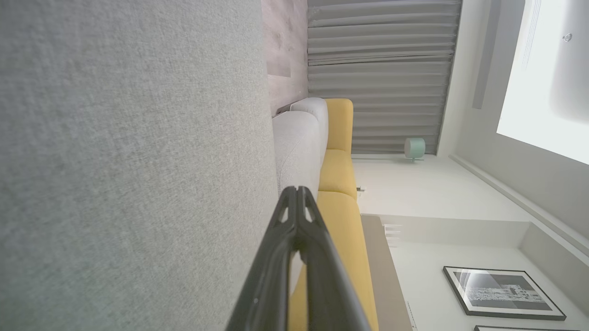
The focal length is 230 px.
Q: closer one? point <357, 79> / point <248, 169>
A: It's point <248, 169>.
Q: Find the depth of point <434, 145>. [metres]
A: Looks like 3.61 m.
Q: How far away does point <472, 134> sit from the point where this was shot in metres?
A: 3.12 m, roughly.
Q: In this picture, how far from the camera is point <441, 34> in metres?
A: Depth: 3.02 m.
